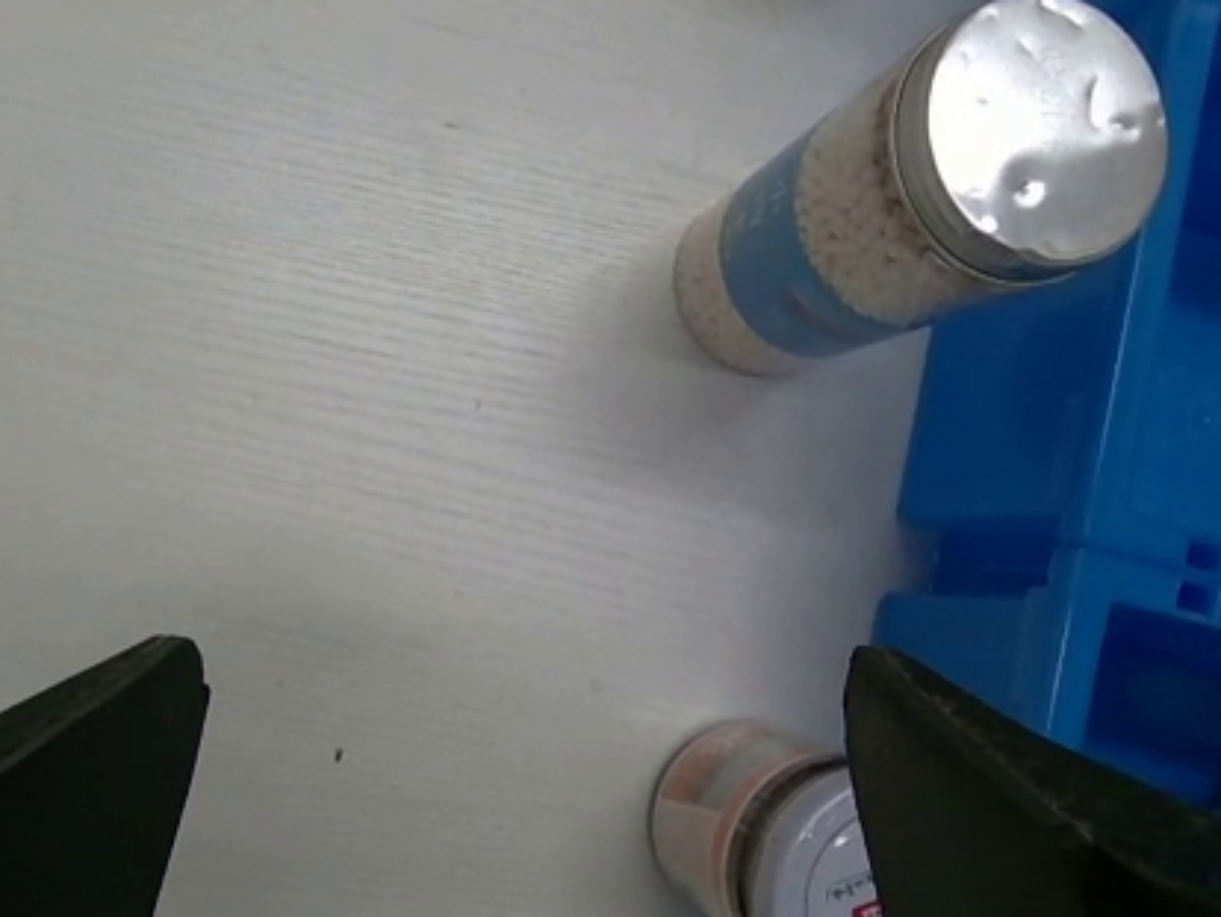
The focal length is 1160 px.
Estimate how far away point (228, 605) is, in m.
0.336
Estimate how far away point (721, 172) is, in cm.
37.4
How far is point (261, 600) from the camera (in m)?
0.338
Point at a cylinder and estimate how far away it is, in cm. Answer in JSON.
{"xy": [989, 166], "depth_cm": 22.9}
